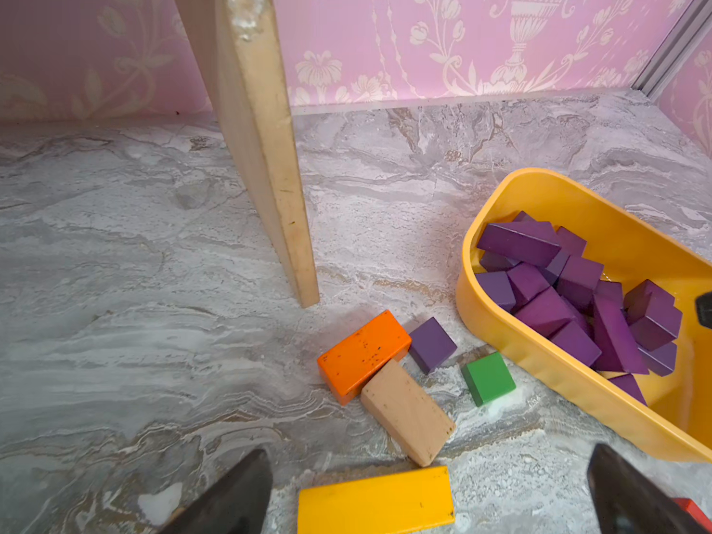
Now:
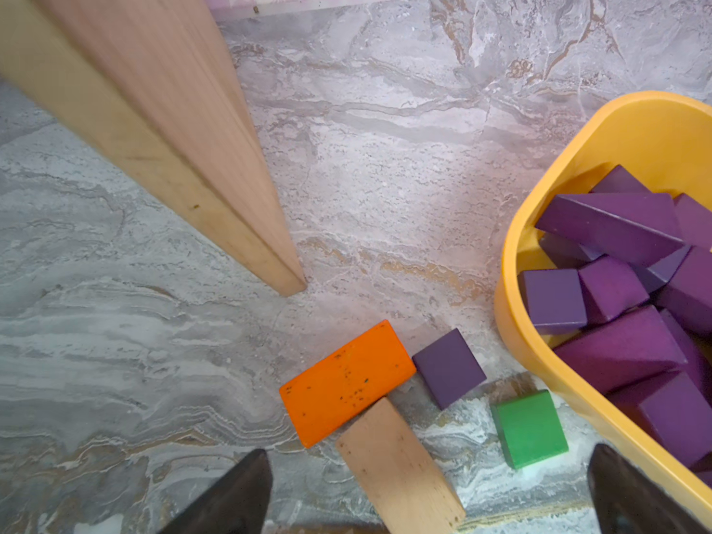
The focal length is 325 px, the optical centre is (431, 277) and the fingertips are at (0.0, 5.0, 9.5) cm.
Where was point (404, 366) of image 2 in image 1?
[403, 337]
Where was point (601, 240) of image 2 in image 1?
[517, 252]
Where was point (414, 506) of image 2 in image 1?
[422, 423]
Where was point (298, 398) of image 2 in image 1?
[332, 364]
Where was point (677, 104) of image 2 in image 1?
[549, 175]
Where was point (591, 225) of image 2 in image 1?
[510, 241]
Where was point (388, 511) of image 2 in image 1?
[404, 429]
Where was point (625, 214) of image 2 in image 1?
[528, 233]
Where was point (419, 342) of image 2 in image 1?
[409, 328]
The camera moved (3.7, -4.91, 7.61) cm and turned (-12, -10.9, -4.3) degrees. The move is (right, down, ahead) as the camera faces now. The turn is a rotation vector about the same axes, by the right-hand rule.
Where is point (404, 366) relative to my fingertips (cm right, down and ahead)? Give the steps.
In image 1: (403, 337)
Lens distortion: small
Corrected for the turn = (403, 337) rotated by (12, 10.9, 4.3) degrees = (463, 268)
Shift in y = 268 - 366 = -98 px
Pixels from centre = 268 - 277 = -9 px
Depth = (focal length · move down - pixels from centre · move ahead) / shift = (325 · (-4.91) - (-9) · 7.61) / (-98) = (-1595.75 - (-68.49)) / (-98) = -1527.26 / (-98) = 15.6 cm
Right of the camera ≈ -1.3 cm
Down from the camera ≈ 4.0 cm
Offset = (right, down, depth) - fingertips = (-1.3, 4.0, 15.6) - (0.0, 5.0, 9.5) = (-1.3, -1.0, 6.1) cm
Between the fingers? no
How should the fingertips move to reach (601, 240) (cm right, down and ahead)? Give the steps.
In image 1: (517, 252)
Lens distortion: small
Corrected for the turn = (517, 252) rotated by (12, 10.9, 4.3) degrees = (597, 186)
Shift in y = 186 - 240 = -54 px
Pixels from centre = 186 - 277 = -91 px
Depth = (focal length · move down - pixels from centre · move ahead) / shift = (325 · (-4.91) - (-91) · 7.61) / (-54) = (-1595.75 - (-692.51)) / (-54) = -903.24 / (-54) = 16.7 cm
Right of the camera = (x - centre x) · depth / focal length = (601 - 431) · 16.7 / 325 = 8.7 cm
Down from the camera = (y - centre y) · depth / focal length = (240 - 277) · 16.7 / 325 = -1.9 cm
Offset = (right, down, depth) - fingertips = (8.7, -1.9, 16.7) - (0.0, 5.0, 9.5) = (8.7, -6.9, 7.2) cm
Between the fingers? no
